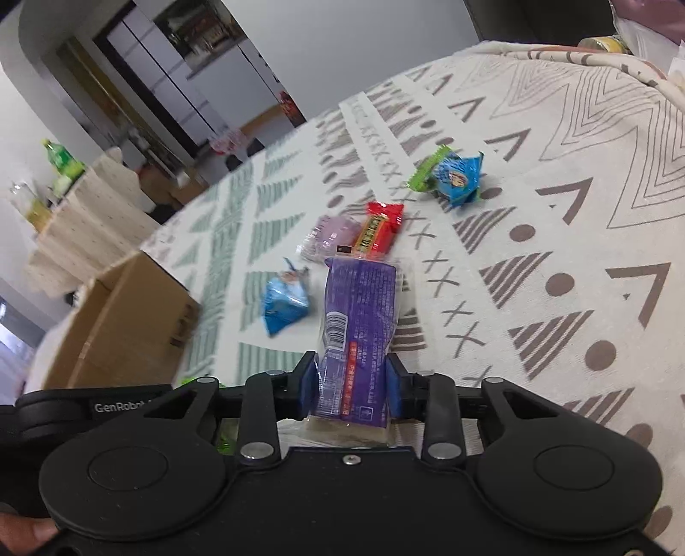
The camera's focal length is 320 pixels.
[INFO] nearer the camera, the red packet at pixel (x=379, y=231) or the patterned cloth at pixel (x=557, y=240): the patterned cloth
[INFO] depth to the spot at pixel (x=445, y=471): 51 mm
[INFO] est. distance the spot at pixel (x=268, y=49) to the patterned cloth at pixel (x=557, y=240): 1398 mm
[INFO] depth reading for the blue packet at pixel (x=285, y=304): 223 mm
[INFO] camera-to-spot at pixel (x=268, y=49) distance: 1063 mm
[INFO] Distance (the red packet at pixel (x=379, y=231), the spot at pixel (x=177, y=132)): 3461 mm
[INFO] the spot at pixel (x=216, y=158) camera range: 2461 mm
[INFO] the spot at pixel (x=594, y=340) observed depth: 122 mm
